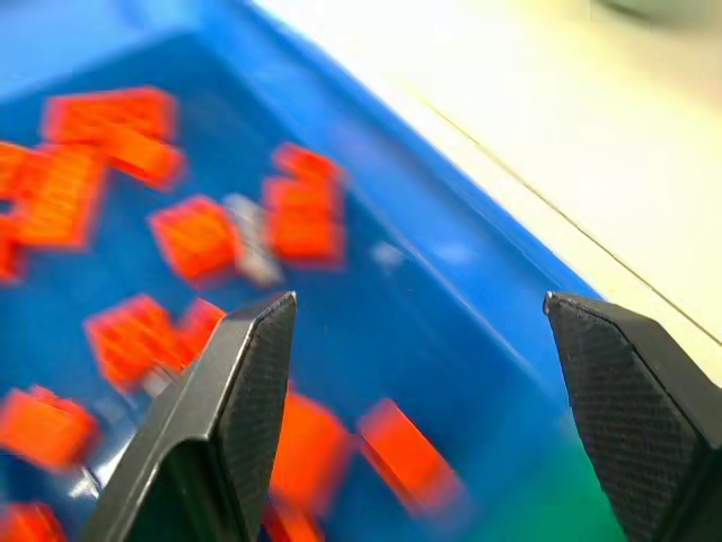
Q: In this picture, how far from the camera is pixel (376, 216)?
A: Somewhere near 0.217 m.
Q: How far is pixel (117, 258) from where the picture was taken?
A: 0.208 m from the camera.
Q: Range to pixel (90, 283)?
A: Estimated at 0.202 m.
